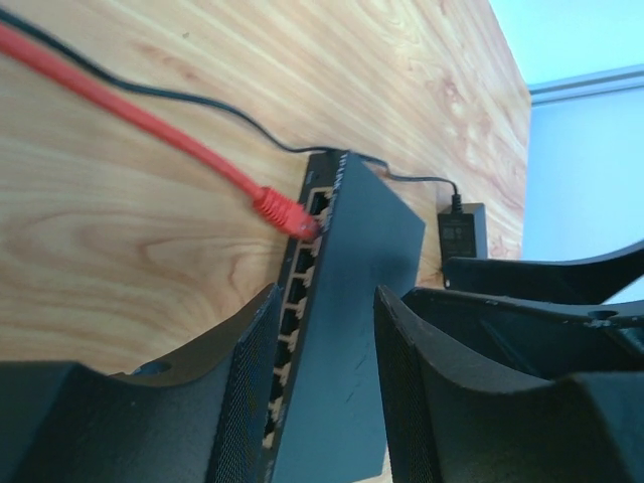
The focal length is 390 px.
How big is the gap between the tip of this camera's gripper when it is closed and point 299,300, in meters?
0.032

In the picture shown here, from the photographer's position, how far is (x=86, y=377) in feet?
0.117

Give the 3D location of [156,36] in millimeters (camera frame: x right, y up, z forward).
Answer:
(-61, 73, 137)

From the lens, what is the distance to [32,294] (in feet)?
0.363

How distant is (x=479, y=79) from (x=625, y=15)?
0.220 metres

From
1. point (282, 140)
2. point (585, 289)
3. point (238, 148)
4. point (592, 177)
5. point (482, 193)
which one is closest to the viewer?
point (238, 148)

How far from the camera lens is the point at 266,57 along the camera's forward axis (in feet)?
0.584

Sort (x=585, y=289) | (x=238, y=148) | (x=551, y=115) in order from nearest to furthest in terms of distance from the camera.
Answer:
(x=238, y=148), (x=585, y=289), (x=551, y=115)

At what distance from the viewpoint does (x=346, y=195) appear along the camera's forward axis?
0.190m

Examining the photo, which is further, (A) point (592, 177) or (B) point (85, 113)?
(A) point (592, 177)

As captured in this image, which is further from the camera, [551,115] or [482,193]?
[551,115]

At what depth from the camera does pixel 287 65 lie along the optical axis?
0.621 ft

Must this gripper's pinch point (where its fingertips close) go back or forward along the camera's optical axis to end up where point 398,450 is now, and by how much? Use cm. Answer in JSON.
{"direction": "back", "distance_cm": 5.2}

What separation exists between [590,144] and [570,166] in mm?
44

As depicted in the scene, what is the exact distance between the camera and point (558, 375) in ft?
0.507

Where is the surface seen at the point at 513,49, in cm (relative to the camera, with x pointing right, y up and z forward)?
(26.5, 27.8, 55.6)

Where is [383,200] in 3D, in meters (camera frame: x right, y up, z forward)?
(0.030, 0.024, 0.218)

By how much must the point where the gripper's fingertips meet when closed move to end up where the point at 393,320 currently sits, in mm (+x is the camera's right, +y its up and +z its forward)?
(19, 0, -41)

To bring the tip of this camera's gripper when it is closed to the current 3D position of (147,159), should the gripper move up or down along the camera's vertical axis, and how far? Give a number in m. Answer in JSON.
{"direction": "up", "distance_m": 0.050}

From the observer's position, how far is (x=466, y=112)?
1.314 ft

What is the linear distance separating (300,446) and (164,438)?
0.437 ft

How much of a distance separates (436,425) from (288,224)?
119 millimetres

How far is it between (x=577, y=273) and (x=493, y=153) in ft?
0.980

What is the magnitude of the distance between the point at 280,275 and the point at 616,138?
66.7 centimetres

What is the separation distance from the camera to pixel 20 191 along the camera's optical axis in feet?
0.353

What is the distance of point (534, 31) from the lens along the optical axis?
511 millimetres

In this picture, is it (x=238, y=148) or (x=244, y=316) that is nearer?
(x=244, y=316)
